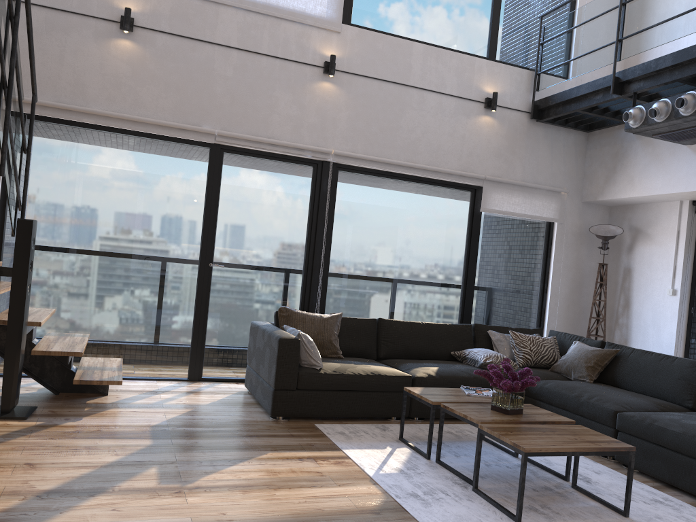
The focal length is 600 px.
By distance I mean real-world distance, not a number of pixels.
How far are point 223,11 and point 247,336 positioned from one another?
279 centimetres

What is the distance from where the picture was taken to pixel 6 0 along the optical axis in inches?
117

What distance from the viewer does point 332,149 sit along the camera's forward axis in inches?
214

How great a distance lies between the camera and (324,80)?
17.8 feet

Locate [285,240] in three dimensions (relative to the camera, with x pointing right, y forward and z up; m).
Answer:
(-0.56, 5.45, 0.27)

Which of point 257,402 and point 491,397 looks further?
point 257,402

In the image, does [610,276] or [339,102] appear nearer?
[339,102]

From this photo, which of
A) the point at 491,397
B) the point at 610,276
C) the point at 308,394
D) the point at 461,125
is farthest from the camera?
the point at 610,276

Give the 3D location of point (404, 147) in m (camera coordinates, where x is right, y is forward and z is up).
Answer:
(0.54, 5.74, 1.17)

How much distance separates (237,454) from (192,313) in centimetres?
204

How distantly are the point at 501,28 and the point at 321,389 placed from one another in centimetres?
419

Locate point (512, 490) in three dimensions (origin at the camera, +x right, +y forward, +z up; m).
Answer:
(0.87, 3.20, -1.17)

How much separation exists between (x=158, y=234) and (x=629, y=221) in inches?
187

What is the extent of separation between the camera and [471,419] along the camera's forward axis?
327cm

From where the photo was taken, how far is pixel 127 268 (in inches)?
196

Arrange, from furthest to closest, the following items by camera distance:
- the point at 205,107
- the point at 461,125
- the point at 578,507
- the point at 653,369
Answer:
the point at 461,125 → the point at 205,107 → the point at 653,369 → the point at 578,507

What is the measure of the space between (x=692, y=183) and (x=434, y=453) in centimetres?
344

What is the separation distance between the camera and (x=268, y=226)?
5389mm

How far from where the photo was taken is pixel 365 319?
5180 millimetres

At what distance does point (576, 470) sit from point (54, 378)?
3536mm

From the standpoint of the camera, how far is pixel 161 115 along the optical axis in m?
4.95

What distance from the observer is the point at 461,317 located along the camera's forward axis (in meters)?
6.10

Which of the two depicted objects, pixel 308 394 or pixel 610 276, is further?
pixel 610 276
